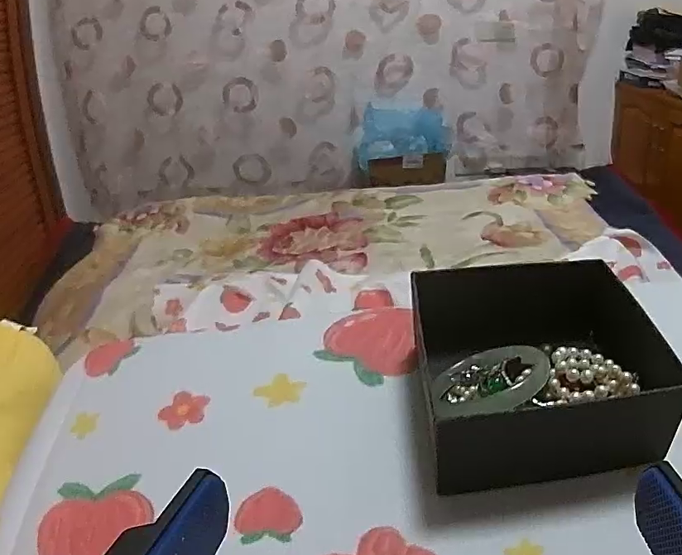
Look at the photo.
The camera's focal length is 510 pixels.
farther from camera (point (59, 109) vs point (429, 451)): point (59, 109)
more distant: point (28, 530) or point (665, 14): point (665, 14)
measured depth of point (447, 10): 1.84 m
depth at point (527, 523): 0.21 m
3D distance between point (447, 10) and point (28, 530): 2.11 m
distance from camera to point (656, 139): 1.73 m
